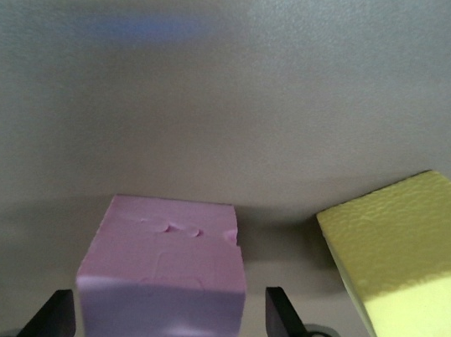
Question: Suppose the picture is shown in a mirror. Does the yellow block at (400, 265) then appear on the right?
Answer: no

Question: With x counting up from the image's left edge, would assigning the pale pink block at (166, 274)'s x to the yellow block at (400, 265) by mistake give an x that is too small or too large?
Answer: too small

